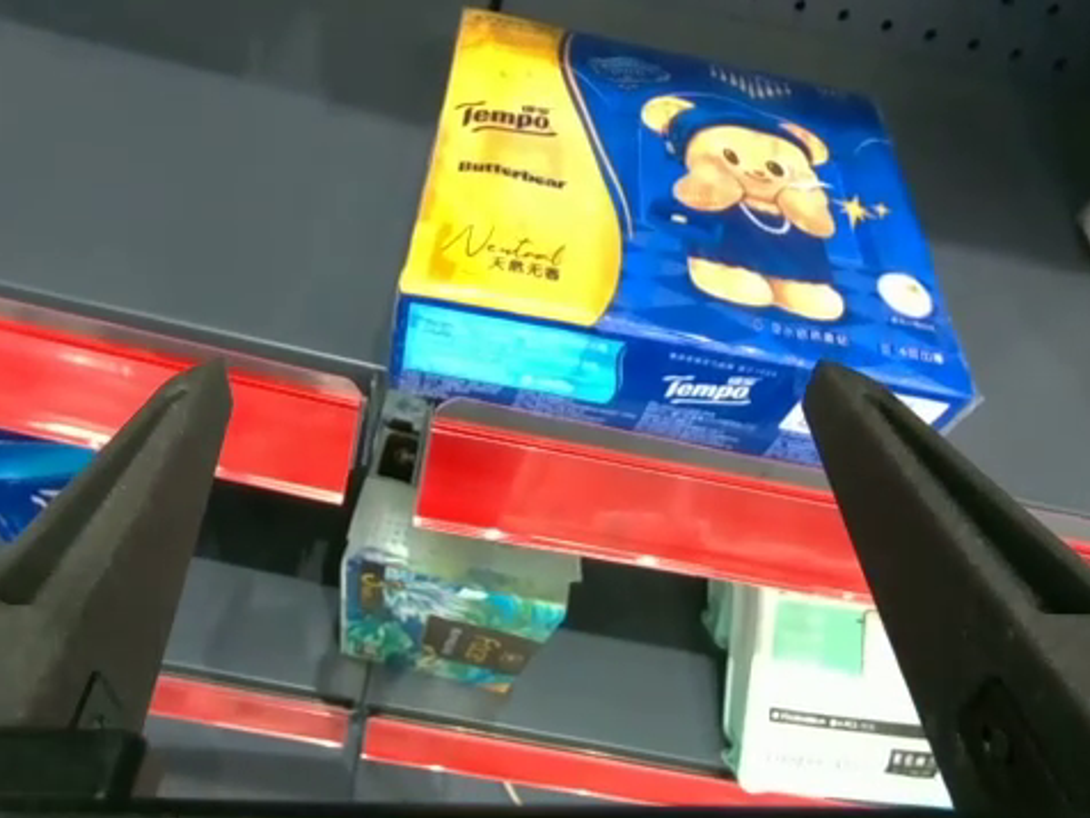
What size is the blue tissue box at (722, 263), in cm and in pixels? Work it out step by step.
True size ≈ 15.5 cm
Endpoints: (421, 196), (949, 314)
Size in pixels = √((949 − 421)² + (314 − 196)²) = 541 px
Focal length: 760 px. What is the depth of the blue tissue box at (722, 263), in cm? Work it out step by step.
Distance from the camera = focal length × true size ÷ size in pixels = 760 × 15.5 ÷ 541 = 21.8 cm
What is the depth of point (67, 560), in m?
0.08
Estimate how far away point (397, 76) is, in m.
0.32
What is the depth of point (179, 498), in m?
0.10
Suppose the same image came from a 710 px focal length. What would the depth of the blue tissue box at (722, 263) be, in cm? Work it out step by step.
Distance from the camera = focal length × true size ÷ size in pixels = 710 × 15.5 ÷ 541 = 20.3 cm
